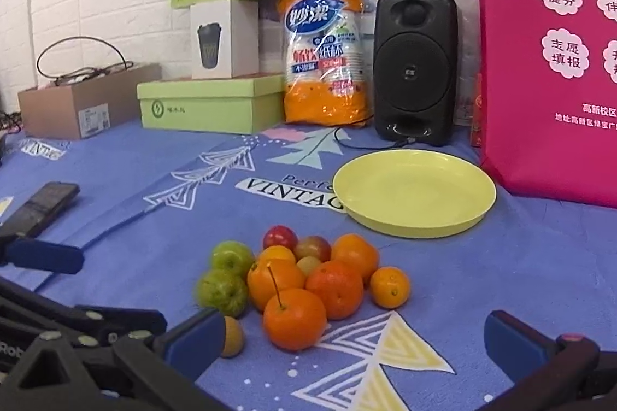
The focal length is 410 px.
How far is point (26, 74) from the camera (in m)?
1.060
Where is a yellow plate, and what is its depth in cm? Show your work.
Location: (401, 191)
Endpoints: (334, 189), (495, 198)
Size in pixels = √((495 - 334)² + (198 - 189)²) = 161 px
True size ≈ 18.1 cm
Distance from the camera = focal length × true size / size in pixels = 410 × 18.1 / 161 = 46.1 cm
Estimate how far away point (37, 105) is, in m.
0.709
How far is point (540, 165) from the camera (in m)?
0.448
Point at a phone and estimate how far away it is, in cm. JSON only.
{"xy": [40, 211], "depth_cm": 40.6}
